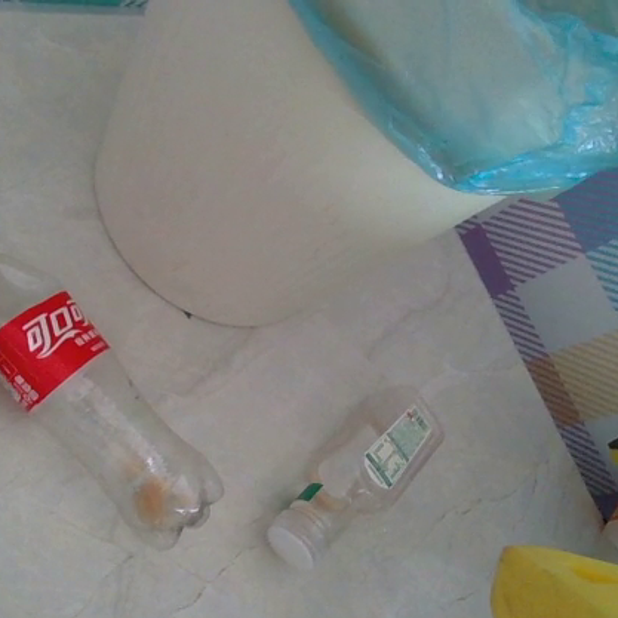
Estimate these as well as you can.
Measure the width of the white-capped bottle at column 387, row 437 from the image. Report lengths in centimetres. 7cm
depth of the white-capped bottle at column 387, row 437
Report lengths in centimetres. 43cm
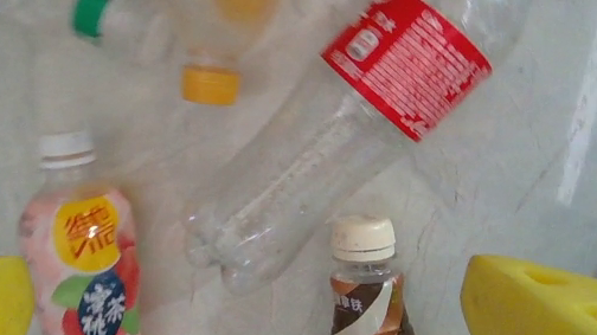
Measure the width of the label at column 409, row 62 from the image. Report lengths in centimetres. 6cm
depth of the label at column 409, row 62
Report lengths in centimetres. 19cm
